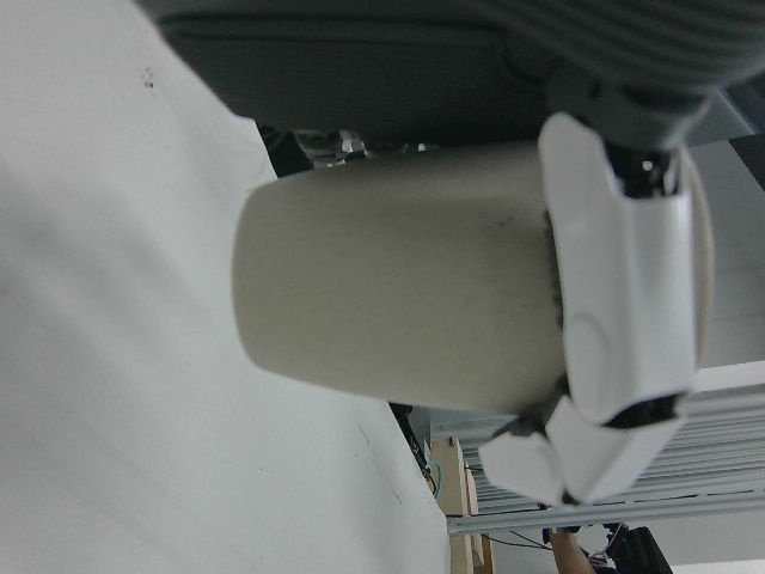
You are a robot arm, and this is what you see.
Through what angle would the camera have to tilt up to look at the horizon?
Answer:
12°
